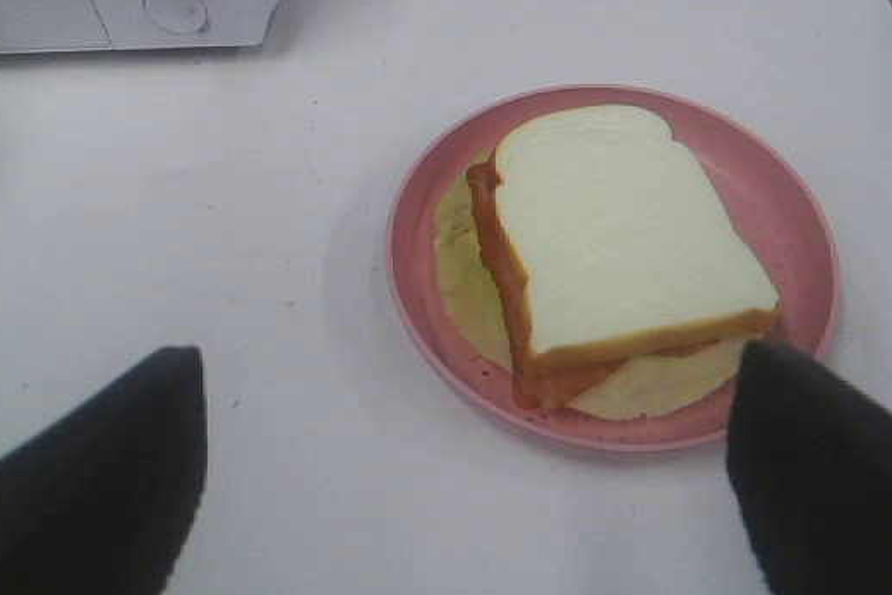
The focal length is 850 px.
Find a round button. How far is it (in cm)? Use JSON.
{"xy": [177, 9], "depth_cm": 50.3}
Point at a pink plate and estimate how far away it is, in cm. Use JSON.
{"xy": [774, 211], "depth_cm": 43.2}
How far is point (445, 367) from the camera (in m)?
0.37
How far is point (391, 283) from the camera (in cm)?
39.3
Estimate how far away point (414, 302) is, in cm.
40.0
